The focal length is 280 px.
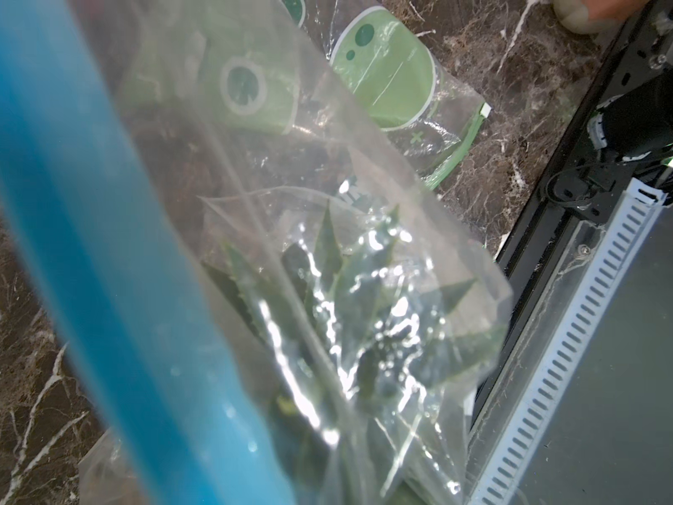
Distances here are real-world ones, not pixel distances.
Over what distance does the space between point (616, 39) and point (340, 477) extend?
50.8cm

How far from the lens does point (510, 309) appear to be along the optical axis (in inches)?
12.62

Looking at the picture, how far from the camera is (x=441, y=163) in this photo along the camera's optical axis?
32.0 cm

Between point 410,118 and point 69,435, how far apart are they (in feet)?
1.498

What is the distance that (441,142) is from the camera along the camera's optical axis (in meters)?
0.316

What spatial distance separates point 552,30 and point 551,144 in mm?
129

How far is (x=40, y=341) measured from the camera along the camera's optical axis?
0.269m

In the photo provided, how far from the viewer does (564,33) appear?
355 mm

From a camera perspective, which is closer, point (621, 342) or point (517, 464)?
point (517, 464)

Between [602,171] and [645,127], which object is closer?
[645,127]

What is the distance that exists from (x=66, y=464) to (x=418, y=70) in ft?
1.666

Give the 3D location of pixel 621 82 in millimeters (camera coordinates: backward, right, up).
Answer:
(-339, 316, 178)

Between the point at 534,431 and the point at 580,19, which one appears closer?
the point at 534,431

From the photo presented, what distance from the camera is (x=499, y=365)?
0.319m

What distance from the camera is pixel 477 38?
1.125 ft

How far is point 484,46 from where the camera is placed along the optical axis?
0.343m

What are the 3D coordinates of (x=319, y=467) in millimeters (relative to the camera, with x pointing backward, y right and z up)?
(-179, -12, -128)
